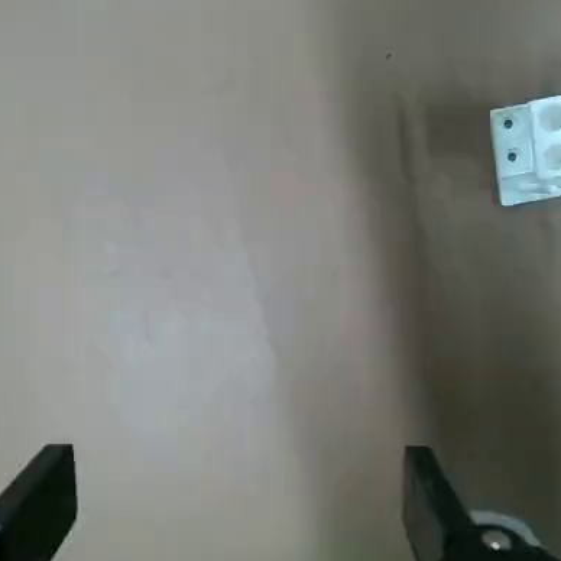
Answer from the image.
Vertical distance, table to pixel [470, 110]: 0 mm.
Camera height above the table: 593 mm.
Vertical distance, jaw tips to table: 450 mm.
